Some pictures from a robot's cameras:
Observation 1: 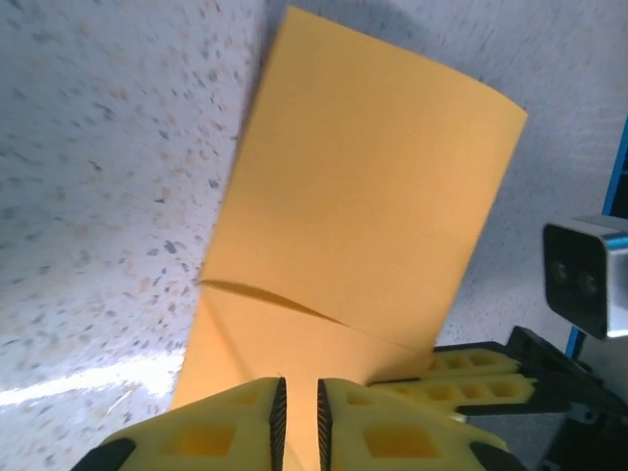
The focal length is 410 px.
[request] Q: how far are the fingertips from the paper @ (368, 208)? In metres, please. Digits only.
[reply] 0.080
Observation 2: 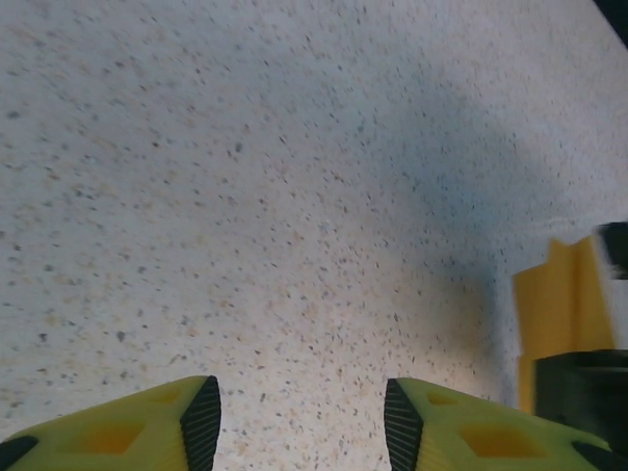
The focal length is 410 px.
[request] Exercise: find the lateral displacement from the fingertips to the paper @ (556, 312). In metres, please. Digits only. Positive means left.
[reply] -0.151
